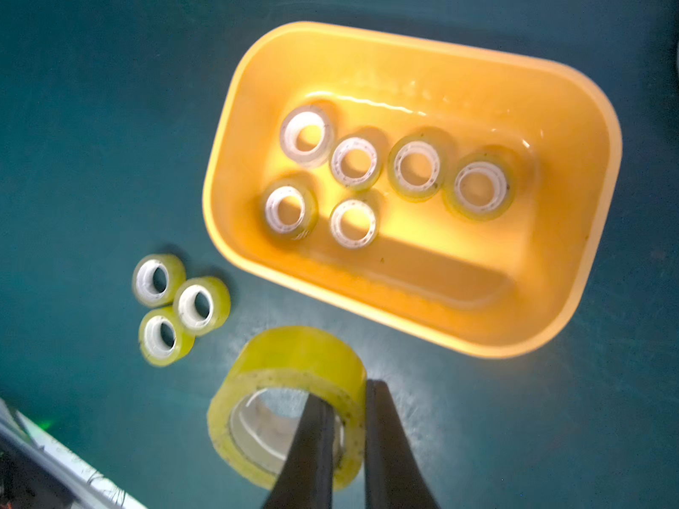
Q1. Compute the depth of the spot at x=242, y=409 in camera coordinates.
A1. 3.7 inches

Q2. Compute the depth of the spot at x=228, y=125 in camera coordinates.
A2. 7.9 inches

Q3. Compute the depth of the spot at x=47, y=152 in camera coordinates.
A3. 12.5 inches

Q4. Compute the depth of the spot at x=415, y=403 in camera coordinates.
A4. 9.5 inches

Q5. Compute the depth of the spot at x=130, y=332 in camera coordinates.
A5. 11.5 inches

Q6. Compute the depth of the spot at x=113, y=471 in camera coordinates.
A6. 11.5 inches

